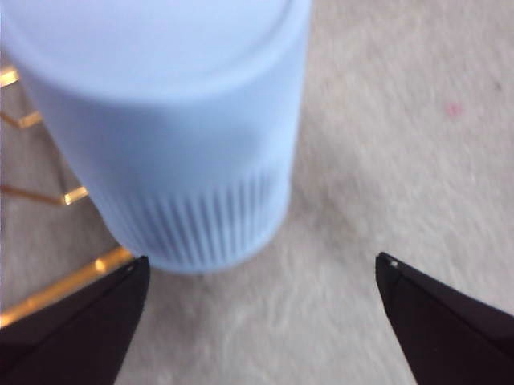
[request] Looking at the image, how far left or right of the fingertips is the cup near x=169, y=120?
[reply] 2.5 cm to the left
